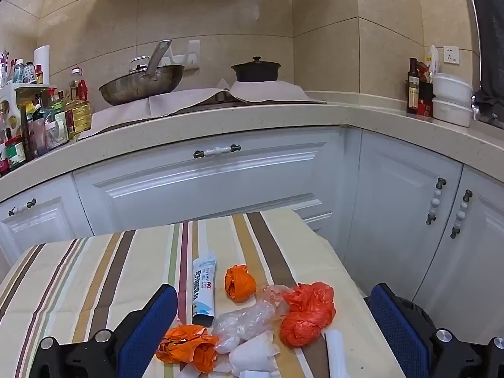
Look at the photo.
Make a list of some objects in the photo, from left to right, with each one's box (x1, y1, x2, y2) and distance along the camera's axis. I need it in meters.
orange plastic bag: [155, 325, 218, 373], 0.185 m
white plastic packet: [192, 255, 216, 327], 0.253 m
white plastic packet: [212, 301, 276, 354], 0.219 m
orange plastic bag: [224, 265, 256, 303], 0.281 m
white plastic packet: [229, 331, 280, 376], 0.196 m
black cooking pot: [231, 56, 281, 82], 0.715 m
orange plastic bag: [280, 282, 336, 347], 0.244 m
dark glass bottle: [406, 57, 419, 114], 0.653 m
white plastic container: [433, 98, 472, 127], 0.608 m

